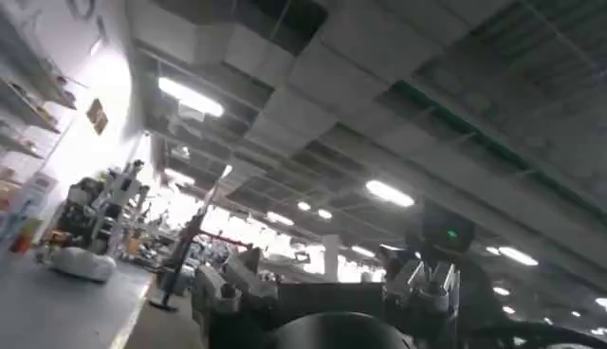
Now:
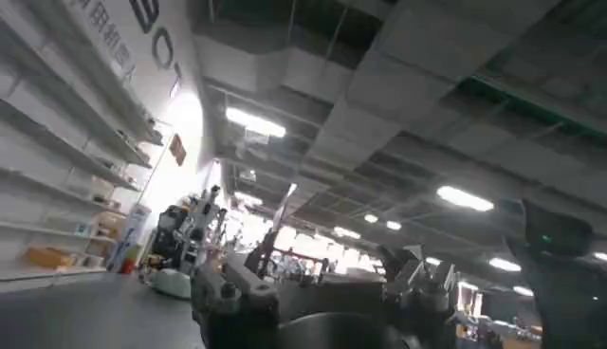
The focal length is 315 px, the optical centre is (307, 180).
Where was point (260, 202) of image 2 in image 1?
[192, 181]
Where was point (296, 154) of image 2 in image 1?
[233, 135]
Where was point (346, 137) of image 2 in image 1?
[284, 123]
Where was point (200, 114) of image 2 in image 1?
[128, 79]
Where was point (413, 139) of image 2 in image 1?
[348, 133]
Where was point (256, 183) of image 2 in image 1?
[189, 161]
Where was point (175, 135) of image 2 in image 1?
[95, 99]
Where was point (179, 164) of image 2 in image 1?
[98, 133]
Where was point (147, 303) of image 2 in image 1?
[46, 286]
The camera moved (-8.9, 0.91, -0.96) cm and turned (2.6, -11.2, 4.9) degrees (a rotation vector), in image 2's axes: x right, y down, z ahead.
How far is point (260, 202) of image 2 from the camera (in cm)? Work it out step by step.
In image 1: (192, 181)
Lens distortion: small
Corrected for the turn = (192, 181) rotated by (-2.6, 11.2, -4.9) degrees = (259, 202)
Parallax in x = 259 − 260 = -1 px, too small to triangulate
Depth ≈ 1054.1 cm
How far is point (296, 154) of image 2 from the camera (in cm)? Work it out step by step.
In image 1: (233, 135)
Lens distortion: small
Corrected for the turn = (233, 135) rotated by (-2.6, 11.2, -4.9) degrees = (293, 154)
Parallax in x = 293 − 296 = -3 px, too small to triangulate
Depth ≈ 813.2 cm
